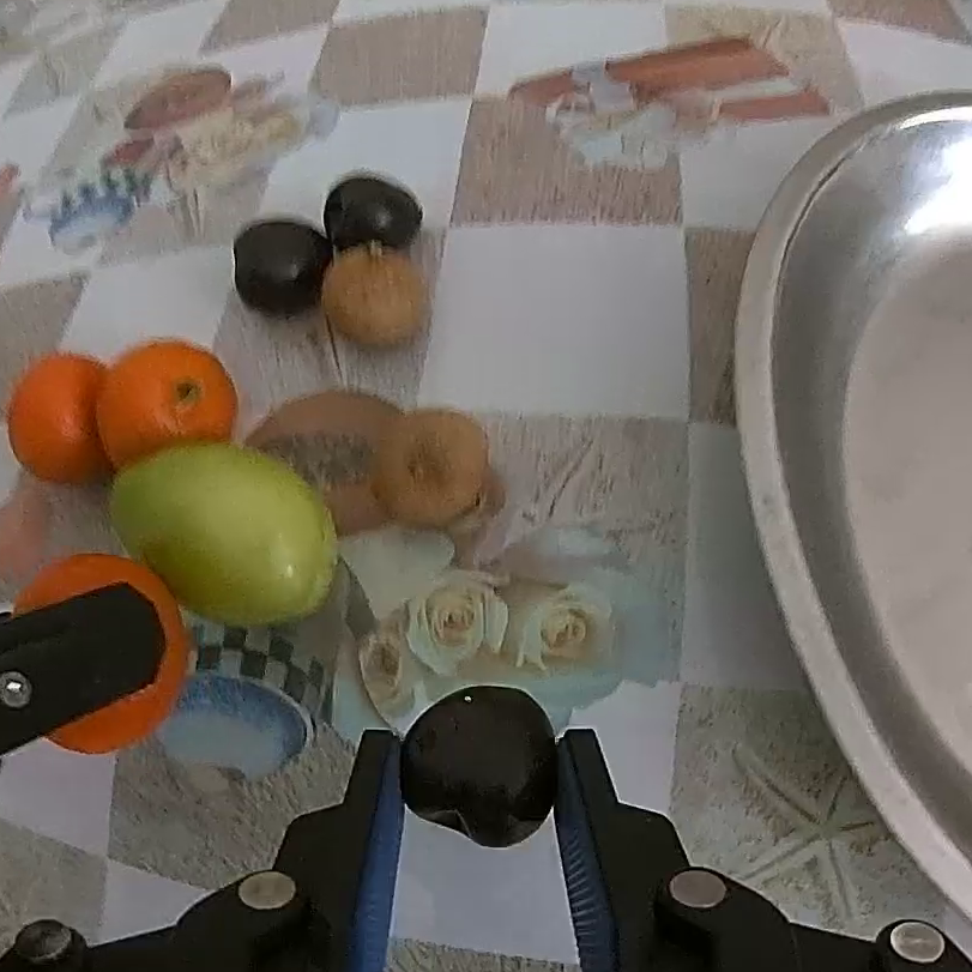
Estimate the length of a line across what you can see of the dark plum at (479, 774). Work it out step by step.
Physical size: about 2.6 cm
Edges: (479, 687), (479, 844)
Size in the image = 844 - 687 = 157 px
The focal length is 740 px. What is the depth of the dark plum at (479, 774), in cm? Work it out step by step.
Depth = focal length * physical size / size in the image = 740 * 2.6 / 157 = 12.3 cm
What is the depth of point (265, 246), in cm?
17.9
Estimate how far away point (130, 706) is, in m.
0.124
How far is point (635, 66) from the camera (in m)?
0.202
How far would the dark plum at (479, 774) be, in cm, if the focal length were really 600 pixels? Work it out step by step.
Depth = focal length * physical size / size in the image = 600 * 2.6 / 157 = 9.9 cm
